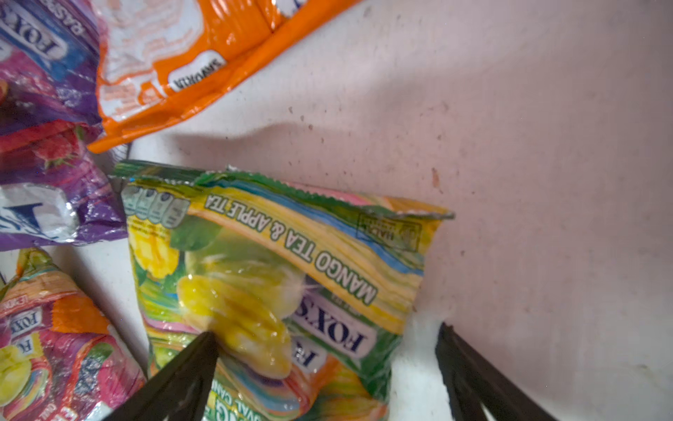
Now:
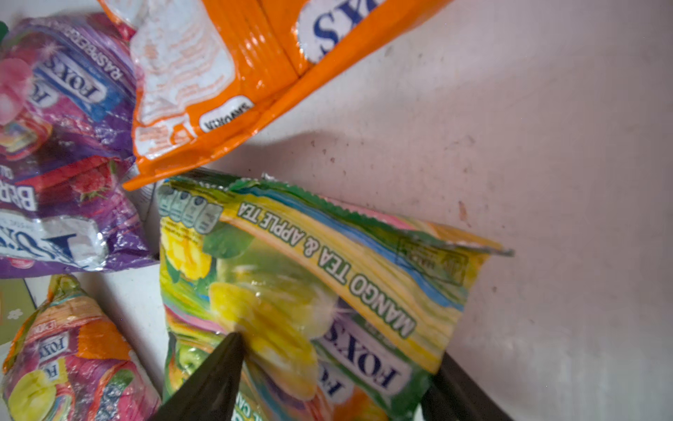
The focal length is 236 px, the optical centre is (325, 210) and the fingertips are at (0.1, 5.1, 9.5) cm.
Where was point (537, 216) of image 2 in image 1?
[504, 181]
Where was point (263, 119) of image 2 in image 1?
[236, 76]
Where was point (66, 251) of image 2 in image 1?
[32, 221]
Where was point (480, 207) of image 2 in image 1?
[451, 174]
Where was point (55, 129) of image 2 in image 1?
[11, 88]
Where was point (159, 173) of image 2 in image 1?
[127, 133]
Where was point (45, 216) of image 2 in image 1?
[6, 183]
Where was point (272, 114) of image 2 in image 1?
[245, 72]
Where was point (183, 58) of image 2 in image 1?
[148, 8]
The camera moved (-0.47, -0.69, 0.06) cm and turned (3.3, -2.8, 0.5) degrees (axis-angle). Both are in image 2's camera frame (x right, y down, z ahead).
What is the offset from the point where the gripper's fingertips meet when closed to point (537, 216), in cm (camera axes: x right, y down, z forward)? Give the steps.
In image 1: (504, 181)
Lens distortion: small, but non-square pixels can throw off triangulation
Depth ≈ 7.8 cm
Right of the camera = (x − centre x) × depth ÷ focal length = (537 − 325) × 7.8 ÷ 236 = 7.0 cm
Down from the camera = (y − centre y) × depth ÷ focal length = (216 − 210) × 7.8 ÷ 236 = 0.2 cm
Offset = (right, down, depth) − fingertips = (7.0, 0.2, 7.8) − (0.1, 5.1, 9.5) = (6.9, -4.9, -1.7) cm
Between the fingers? no
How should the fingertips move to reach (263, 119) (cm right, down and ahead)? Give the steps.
In image 1: (236, 76)
Lens distortion: small, but non-square pixels can throw off triangulation
Depth ≈ 7.9 cm
Right of the camera ≈ -2.1 cm
Down from the camera ≈ -2.8 cm
Offset = (right, down, depth) − fingertips = (-2.1, -2.8, 7.9) − (0.1, 5.1, 9.5) = (-2.2, -7.9, -1.6) cm
Between the fingers? no
